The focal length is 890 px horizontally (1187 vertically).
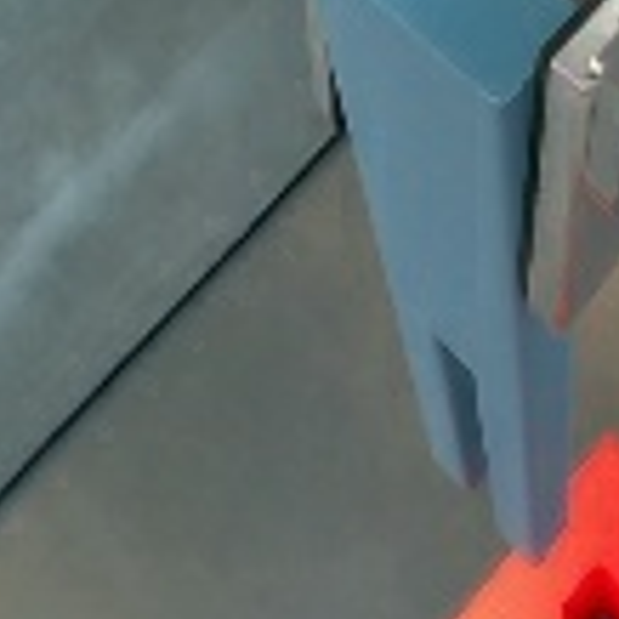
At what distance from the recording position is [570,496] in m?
0.37

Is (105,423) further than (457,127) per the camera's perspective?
Yes

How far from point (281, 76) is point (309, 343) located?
13.0cm

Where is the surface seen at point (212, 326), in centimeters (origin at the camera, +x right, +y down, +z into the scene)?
(-5.5, 0.8, 53.1)

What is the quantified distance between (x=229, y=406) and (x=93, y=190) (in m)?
0.13

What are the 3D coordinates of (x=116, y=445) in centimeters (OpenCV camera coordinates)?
(-10.8, 5.9, 51.9)

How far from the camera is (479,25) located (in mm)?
116

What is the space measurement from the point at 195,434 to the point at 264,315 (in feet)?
0.21

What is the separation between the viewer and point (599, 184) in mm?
112

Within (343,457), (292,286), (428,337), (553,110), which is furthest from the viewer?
(292,286)

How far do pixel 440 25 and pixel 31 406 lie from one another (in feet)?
1.49

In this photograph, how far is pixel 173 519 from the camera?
0.49 metres

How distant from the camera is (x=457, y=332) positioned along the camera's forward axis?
170 mm

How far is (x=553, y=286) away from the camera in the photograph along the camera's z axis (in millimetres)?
130

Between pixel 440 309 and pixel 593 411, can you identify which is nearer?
pixel 440 309

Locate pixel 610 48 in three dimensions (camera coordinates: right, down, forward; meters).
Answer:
(0.036, -0.024, 0.104)

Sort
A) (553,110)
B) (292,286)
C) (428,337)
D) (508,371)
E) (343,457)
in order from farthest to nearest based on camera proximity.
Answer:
1. (292,286)
2. (343,457)
3. (428,337)
4. (508,371)
5. (553,110)

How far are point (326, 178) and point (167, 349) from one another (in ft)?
0.40

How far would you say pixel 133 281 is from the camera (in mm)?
539

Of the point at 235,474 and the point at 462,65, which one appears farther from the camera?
the point at 235,474

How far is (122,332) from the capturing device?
0.54 meters

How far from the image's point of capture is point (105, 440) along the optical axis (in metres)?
0.52

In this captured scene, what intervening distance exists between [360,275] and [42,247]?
18.3 centimetres
